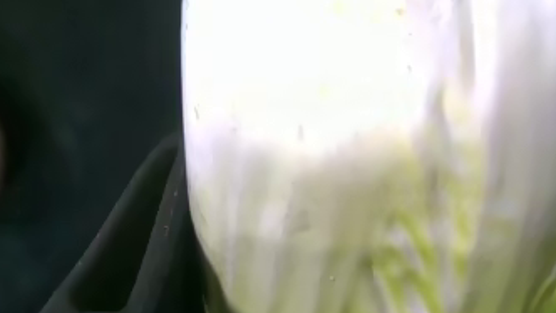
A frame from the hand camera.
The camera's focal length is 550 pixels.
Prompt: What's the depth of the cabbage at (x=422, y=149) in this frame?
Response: Close to 7.3 centimetres.

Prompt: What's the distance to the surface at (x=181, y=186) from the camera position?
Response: The depth is 10.1 centimetres.

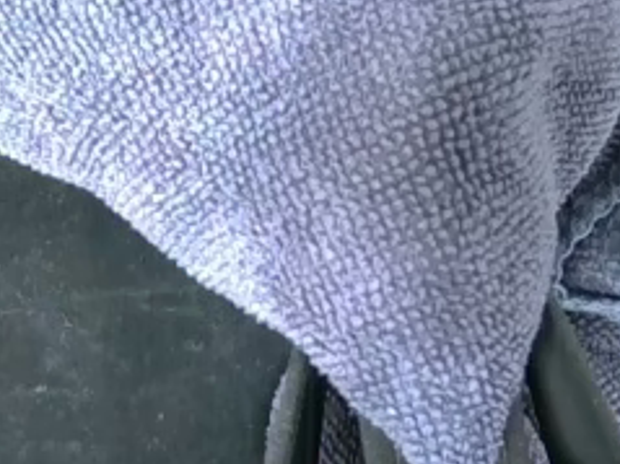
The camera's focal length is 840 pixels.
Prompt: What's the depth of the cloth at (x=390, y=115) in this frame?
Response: Close to 8.1 centimetres.

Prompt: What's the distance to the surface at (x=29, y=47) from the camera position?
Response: The depth is 8.7 centimetres.

